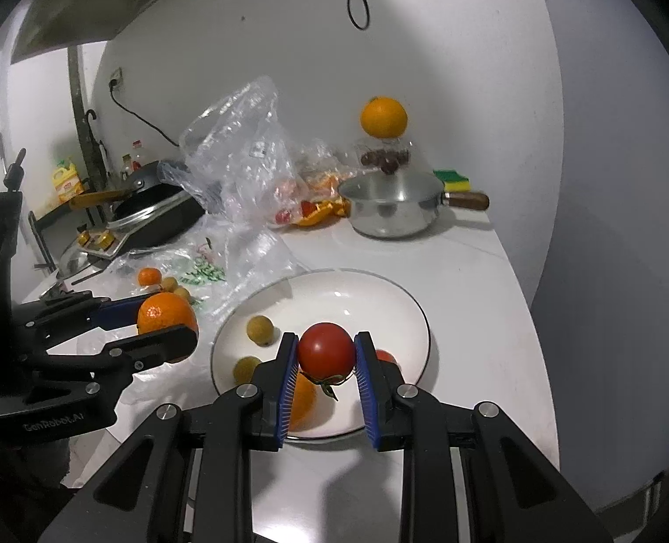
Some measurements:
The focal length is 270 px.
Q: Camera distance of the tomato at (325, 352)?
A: It's about 10.7 centimetres away.
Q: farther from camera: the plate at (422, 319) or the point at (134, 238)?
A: The point at (134, 238) is deeper.
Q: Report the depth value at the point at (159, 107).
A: The camera is 67.6 centimetres from the point at (159, 107).
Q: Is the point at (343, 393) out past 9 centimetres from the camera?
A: Yep
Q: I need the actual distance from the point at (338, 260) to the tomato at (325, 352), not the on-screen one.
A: Around 25.8 centimetres, point to point.
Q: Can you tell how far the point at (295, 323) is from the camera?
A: 26.0 centimetres from the camera.
